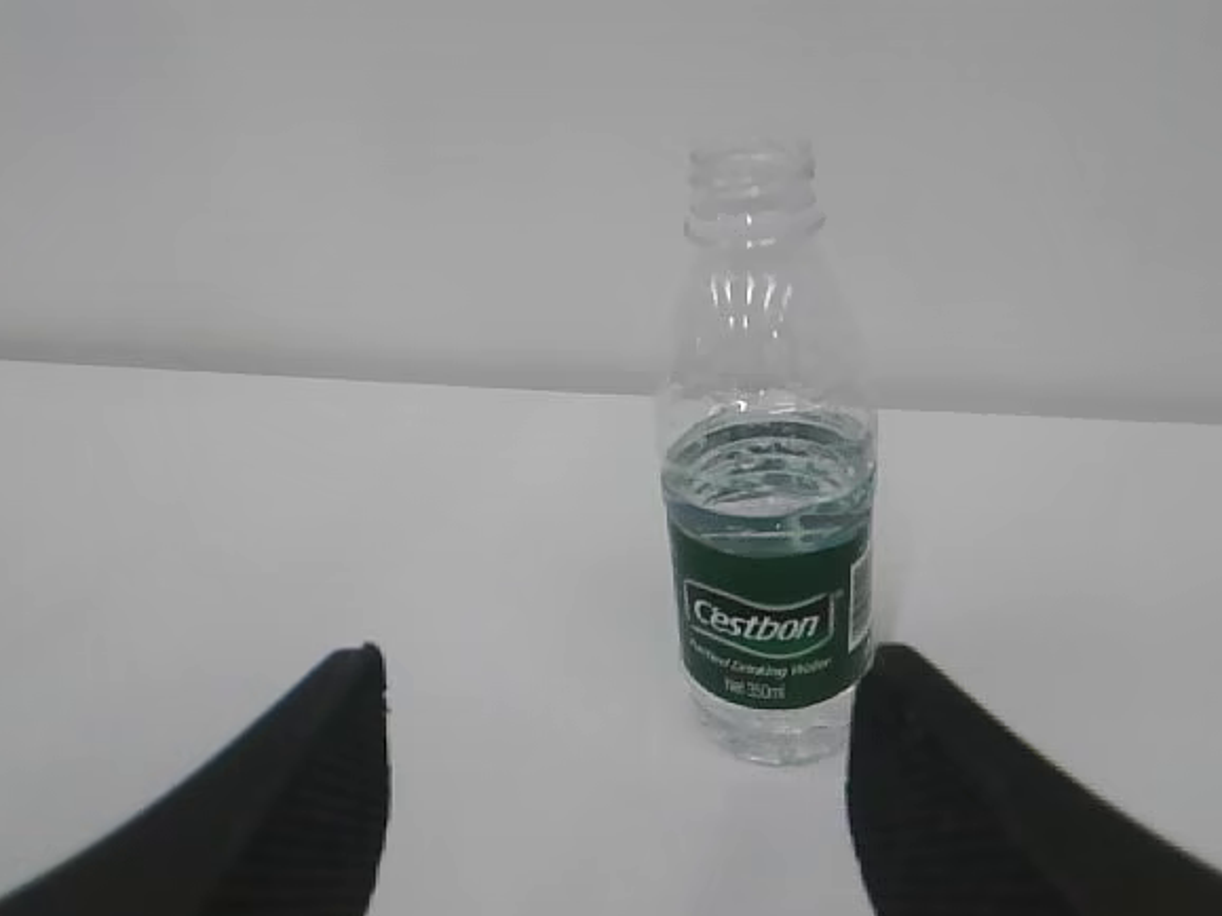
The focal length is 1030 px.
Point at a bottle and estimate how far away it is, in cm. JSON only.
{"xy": [765, 406], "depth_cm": 26.3}
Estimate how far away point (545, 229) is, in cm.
51.0
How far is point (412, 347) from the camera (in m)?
0.579
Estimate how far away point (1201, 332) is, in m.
0.440
